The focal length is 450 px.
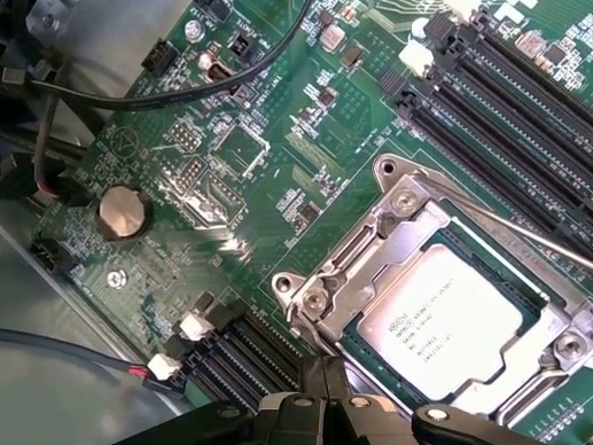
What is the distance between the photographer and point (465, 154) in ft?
0.497

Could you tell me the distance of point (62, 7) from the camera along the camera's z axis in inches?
7.82

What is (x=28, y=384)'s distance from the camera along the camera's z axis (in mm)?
141

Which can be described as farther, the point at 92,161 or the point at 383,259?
the point at 92,161

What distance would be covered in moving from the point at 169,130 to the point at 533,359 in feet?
0.501

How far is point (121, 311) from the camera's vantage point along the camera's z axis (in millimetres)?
183

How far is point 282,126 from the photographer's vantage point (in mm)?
167

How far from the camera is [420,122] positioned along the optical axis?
0.153m

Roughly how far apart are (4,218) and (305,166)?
5.17 inches

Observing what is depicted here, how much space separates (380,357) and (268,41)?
0.394 ft

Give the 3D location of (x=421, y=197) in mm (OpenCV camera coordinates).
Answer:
(41, -8, 152)

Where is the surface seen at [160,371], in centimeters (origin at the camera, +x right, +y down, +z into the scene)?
(-4.9, 5.4, 15.9)

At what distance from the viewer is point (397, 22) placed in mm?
157

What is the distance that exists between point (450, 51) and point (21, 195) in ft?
0.532

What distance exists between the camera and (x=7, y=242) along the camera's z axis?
0.602 ft

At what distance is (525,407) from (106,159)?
0.180m

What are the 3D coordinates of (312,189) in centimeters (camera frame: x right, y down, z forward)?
(0.6, -1.2, 16.5)

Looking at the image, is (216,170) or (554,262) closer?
(554,262)

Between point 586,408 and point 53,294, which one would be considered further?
point 53,294

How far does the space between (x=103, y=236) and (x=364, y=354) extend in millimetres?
111

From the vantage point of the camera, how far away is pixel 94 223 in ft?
0.605
